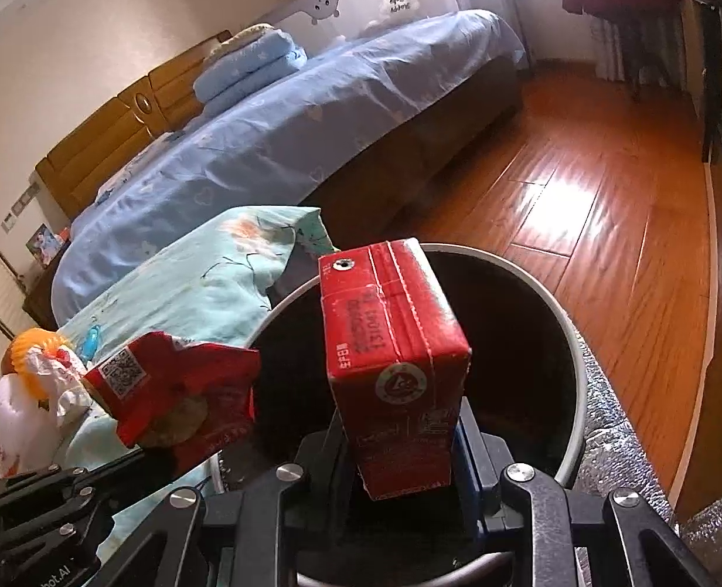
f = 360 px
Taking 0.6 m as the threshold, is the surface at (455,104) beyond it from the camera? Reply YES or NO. YES.
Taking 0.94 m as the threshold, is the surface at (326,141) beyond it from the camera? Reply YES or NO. NO.
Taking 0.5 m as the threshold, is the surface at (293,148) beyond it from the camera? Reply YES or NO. YES.
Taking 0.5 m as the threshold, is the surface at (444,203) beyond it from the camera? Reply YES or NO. YES.
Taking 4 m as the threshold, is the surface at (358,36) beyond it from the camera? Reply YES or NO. NO.
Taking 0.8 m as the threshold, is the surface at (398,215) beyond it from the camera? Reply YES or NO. YES.
